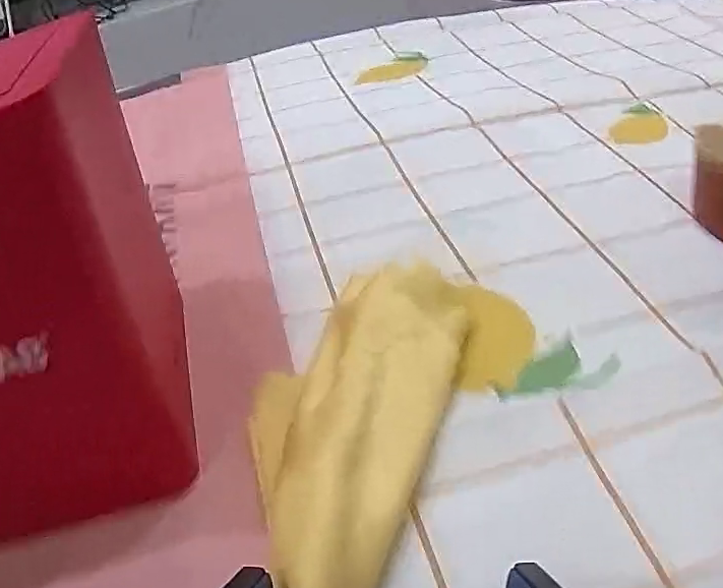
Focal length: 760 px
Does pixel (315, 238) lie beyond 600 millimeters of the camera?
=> No
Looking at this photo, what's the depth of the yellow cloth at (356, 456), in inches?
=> 7.6 inches
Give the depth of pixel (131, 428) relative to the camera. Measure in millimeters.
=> 196 millimeters
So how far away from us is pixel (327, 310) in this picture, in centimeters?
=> 27.5 centimeters
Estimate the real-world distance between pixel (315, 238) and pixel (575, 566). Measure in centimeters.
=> 19.0 centimeters
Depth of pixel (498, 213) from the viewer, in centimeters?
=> 31.4 centimeters
